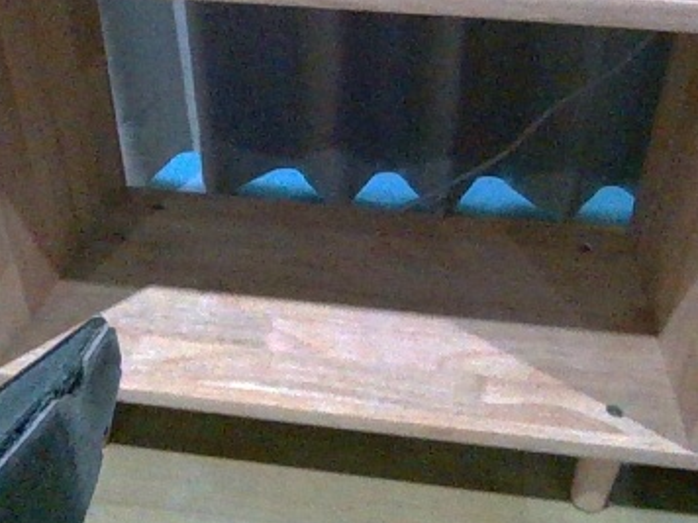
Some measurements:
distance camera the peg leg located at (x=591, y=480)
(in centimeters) 68.6
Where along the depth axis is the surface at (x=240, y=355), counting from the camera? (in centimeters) 67.8
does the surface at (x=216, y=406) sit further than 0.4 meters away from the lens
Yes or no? Yes
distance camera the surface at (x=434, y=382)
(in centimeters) 65.2
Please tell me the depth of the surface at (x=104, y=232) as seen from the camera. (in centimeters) 82.5
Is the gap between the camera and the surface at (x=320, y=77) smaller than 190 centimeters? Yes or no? Yes
